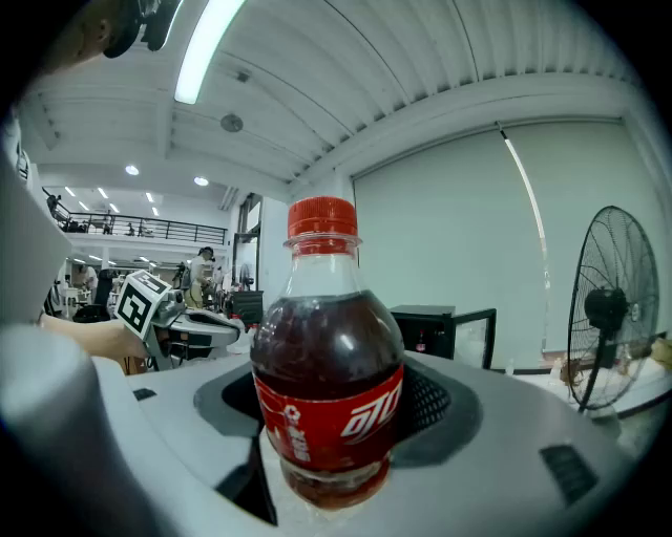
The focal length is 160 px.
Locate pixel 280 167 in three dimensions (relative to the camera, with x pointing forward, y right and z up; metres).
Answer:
(1.990, -0.796, 1.473)

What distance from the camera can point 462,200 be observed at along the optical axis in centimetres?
106.8

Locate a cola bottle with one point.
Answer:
(327,389)

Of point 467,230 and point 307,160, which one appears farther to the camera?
point 307,160

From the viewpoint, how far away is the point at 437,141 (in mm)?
1161

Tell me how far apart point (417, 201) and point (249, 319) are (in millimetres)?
2587

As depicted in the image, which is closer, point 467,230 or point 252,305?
point 467,230

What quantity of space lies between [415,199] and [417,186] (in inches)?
5.74

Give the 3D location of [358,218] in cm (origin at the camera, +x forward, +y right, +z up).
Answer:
(180.0, 26.3, 59.3)

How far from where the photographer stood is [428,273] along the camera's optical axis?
1.266m

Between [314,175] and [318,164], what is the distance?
165 millimetres

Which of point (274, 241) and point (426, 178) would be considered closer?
point (426, 178)

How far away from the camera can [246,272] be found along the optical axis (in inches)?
115.56

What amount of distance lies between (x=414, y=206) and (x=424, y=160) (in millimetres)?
501

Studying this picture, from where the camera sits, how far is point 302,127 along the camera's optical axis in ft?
4.551

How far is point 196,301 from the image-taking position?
168.2 centimetres

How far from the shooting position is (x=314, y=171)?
1.940 metres

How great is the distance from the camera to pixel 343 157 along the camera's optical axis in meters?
1.657
